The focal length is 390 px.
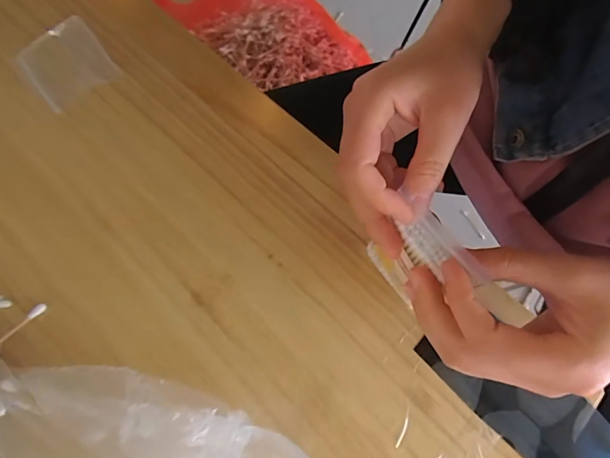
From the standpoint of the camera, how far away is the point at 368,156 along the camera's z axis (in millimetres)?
202

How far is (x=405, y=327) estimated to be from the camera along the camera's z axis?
0.275 m

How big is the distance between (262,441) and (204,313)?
10.6 centimetres

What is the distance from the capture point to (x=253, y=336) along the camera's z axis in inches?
10.57

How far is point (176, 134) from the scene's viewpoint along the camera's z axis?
319 mm

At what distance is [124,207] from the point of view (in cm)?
29.7

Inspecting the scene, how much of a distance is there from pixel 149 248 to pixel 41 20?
24.6 centimetres

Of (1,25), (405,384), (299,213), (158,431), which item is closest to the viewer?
(158,431)

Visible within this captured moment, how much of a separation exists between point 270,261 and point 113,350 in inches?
4.90

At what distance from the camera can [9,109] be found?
0.317m

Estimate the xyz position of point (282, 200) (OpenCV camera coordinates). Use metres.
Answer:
(-0.017, -0.022, 0.301)

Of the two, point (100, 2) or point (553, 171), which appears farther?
point (100, 2)

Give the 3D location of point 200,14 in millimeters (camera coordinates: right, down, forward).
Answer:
(-195, -398, 725)

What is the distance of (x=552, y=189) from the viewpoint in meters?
0.331

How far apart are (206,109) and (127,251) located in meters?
0.133

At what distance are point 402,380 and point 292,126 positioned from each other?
0.696ft

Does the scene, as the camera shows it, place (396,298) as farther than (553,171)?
No

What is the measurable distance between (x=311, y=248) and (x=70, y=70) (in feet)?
0.832

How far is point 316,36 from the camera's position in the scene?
728 millimetres

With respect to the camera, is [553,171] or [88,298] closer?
[88,298]

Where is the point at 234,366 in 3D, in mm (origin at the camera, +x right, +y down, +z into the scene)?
(-48, 93, 263)

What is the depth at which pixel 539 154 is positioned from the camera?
1.019ft

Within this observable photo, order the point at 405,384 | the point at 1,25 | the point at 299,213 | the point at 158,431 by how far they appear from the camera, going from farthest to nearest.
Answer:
1. the point at 1,25
2. the point at 299,213
3. the point at 405,384
4. the point at 158,431
